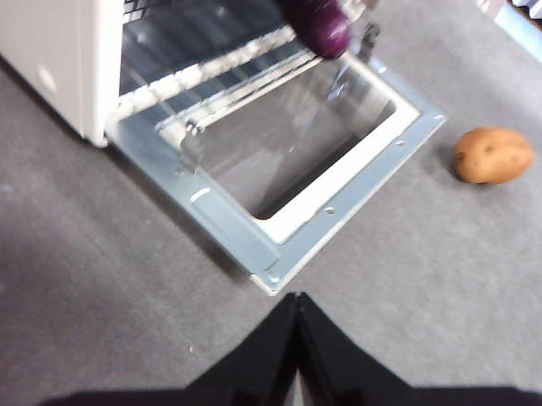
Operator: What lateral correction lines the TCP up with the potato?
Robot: right: 8.0 inches
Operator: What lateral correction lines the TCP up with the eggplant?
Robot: right: 0.6 inches
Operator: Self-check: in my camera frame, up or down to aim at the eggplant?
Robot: up
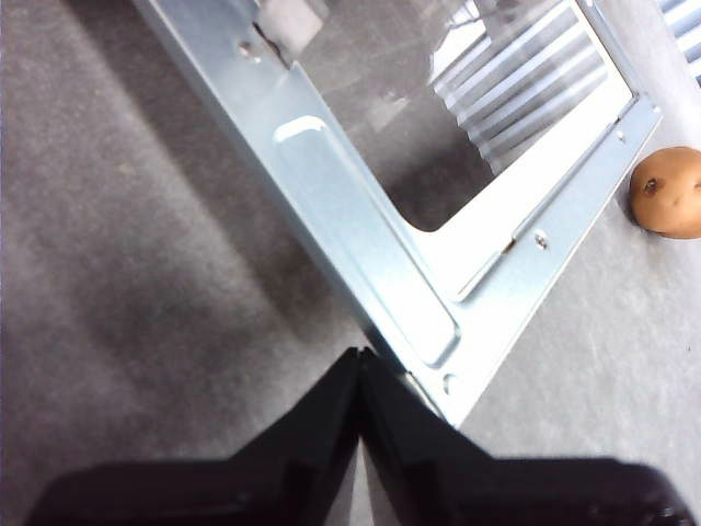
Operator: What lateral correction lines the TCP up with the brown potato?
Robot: right: 8.0 inches
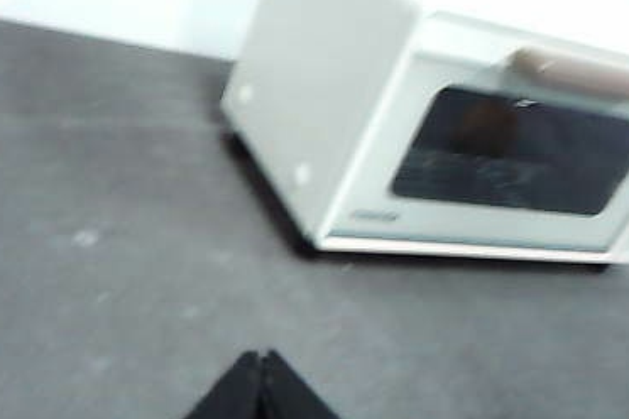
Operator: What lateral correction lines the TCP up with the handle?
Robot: right: 7.4 inches
